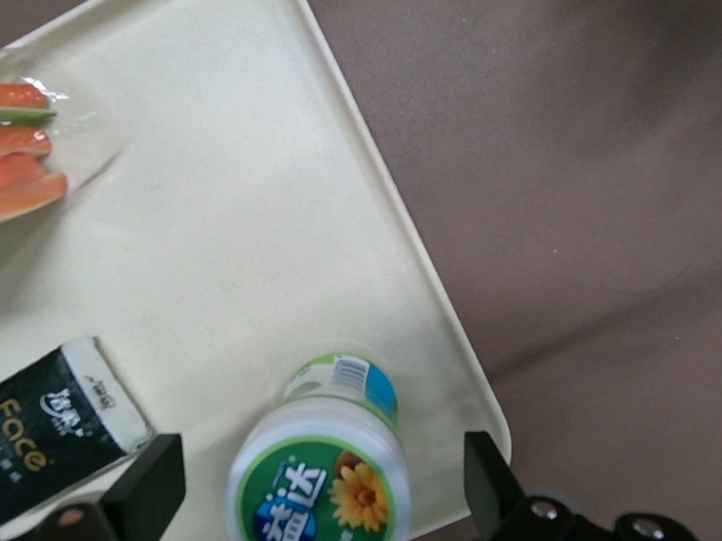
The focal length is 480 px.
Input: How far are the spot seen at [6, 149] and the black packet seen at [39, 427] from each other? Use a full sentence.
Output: Measured point to point, the spot seen at [6, 149] and the black packet seen at [39, 427] are 11.4 cm apart.
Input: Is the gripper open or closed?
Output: The gripper is open, with its two black fingers spread apart.
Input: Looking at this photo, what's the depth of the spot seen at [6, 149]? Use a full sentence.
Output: The camera is separated from the spot seen at [6, 149] by 18.9 cm.
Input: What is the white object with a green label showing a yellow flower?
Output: It is a white plastic container with a green label.
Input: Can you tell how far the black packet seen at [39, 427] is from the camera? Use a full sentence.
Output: From where the picture was taken, the black packet seen at [39, 427] is about 19.2 cm away.
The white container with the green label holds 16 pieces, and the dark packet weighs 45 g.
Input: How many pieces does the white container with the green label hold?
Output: 16 pieces
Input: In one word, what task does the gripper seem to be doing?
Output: Grasping
